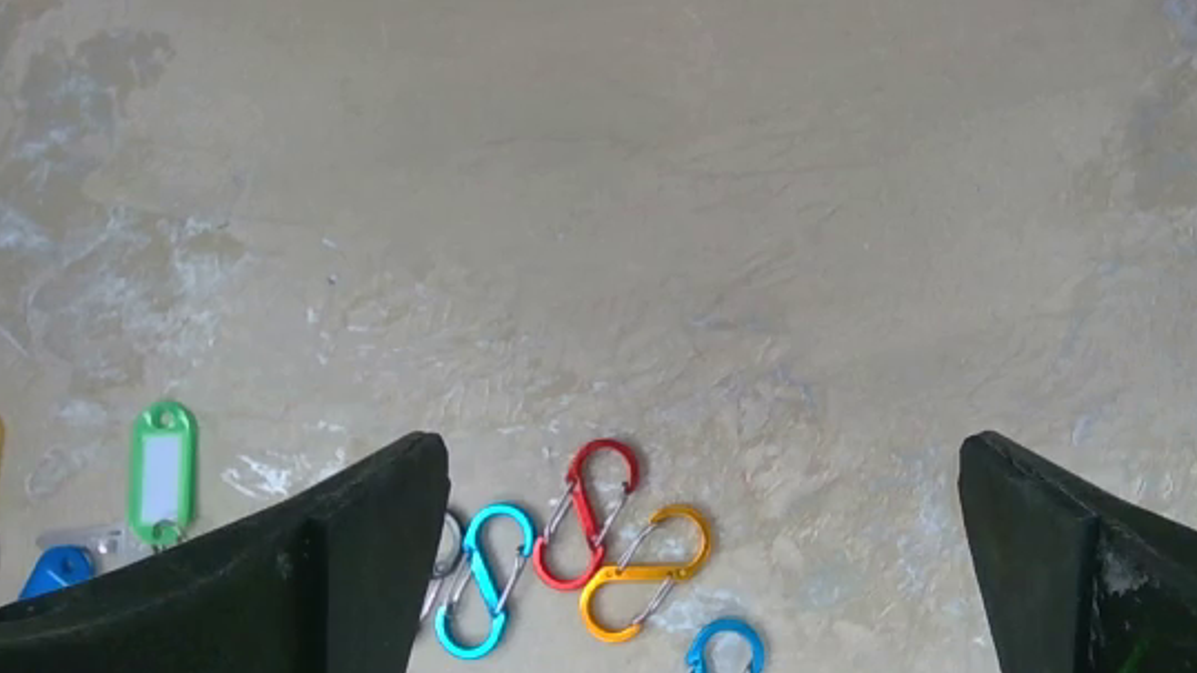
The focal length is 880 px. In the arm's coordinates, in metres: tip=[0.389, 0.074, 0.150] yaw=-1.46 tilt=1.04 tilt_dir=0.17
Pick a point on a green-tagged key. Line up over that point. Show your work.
Green-tagged key: at (163, 438)
Spot straight below the gripper: (752, 467)
Gap right in the picture: about -0.204 m
Gap up in the picture: about 0.012 m
Picture right, in the arm's axes = (cos(yaw), sin(yaw)) = (cos(-1.46), sin(-1.46)) = (0.111, -0.994)
Picture up, in the arm's axes = (-sin(yaw), cos(yaw)) = (0.994, 0.111)
Move = gap right * picture right + gap up * picture up = -0.204 * (0.111, -0.994) + 0.012 * (0.994, 0.111) = (-0.011, 0.204) m
Goal = tip + move = (0.389, 0.074) + (-0.011, 0.204) = (0.378, 0.278) m
Distance to move = sqrt((-0.011)^2 + 0.204^2) = 0.204 m
Lined up to begin with (within 0.02 m)? 0.204 >= 0.02, so no
